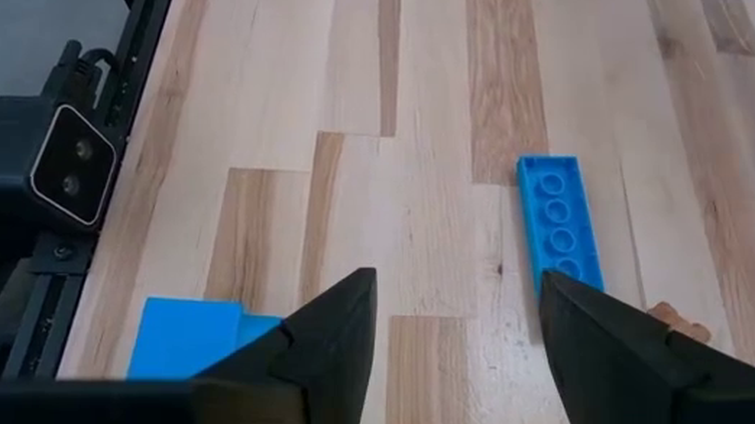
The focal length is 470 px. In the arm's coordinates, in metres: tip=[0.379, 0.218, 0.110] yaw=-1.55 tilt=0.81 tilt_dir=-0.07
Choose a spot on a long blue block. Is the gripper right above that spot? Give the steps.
Long blue block: at (194, 330)
Spot straight below the gripper: (414, 360)
Gap right in the picture ~ -0.090 m
Gap up in the picture ~ 0.005 m
Picture right, in the arm's axes = (cos(yaw), sin(yaw)) = (cos(-1.55), sin(-1.55)) = (0.021, -1.000)
Picture up, in the arm's axes = (-sin(yaw), cos(yaw)) = (1.000, 0.021)
Move = gap right * picture right + gap up * picture up = -0.090 * (0.021, -1.000) + 0.005 * (1.000, 0.021) = (0.003, 0.090) m
Goal = tip + move = (0.379, 0.218) + (0.003, 0.090) = (0.382, 0.308) m
Length of the move = sqrt(0.003**2 + 0.090**2) = 0.090 m
Lined up (within 0.02 m)? 0.090 >= 0.02, so no
